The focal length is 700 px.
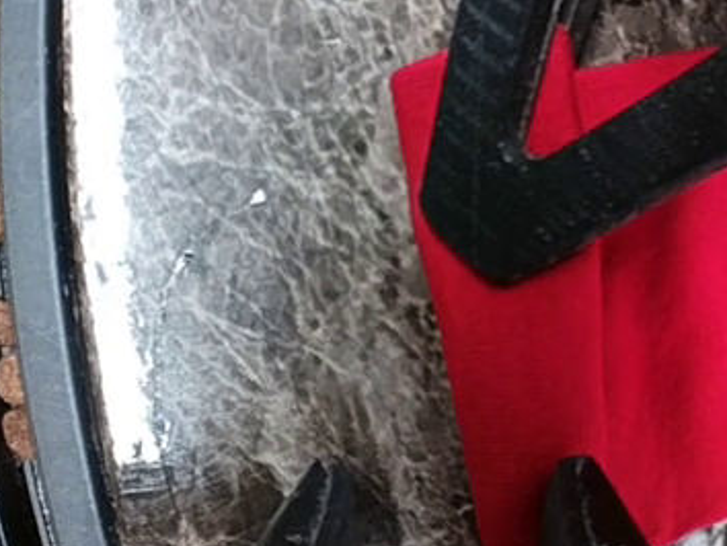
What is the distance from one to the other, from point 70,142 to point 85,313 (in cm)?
2.4

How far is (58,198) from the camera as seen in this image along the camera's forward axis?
9.5 centimetres

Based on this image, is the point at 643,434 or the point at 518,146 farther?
the point at 643,434

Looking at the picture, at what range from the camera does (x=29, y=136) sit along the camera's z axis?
0.09 m

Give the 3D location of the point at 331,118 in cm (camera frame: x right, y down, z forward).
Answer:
(-0.5, -2.2, 9.8)

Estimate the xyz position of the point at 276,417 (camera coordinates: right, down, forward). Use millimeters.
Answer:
(-13, 21, 99)

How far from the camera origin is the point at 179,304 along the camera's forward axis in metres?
0.10

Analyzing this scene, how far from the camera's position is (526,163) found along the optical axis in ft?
0.26

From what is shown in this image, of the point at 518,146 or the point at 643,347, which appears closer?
the point at 518,146

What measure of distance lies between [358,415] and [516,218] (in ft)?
0.12

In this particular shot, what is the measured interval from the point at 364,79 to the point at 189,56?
0.03 metres

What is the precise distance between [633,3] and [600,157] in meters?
0.05

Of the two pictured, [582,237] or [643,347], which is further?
[643,347]

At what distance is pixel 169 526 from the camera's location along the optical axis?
0.10 metres

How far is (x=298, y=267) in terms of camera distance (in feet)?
0.32

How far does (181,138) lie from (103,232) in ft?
0.06

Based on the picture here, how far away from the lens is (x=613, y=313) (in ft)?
0.32

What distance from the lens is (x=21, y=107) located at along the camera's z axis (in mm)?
94

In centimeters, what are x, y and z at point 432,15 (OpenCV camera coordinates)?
(1.0, -3.8, 9.9)

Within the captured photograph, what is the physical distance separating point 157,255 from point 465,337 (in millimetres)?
44

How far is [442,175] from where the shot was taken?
8.5 cm
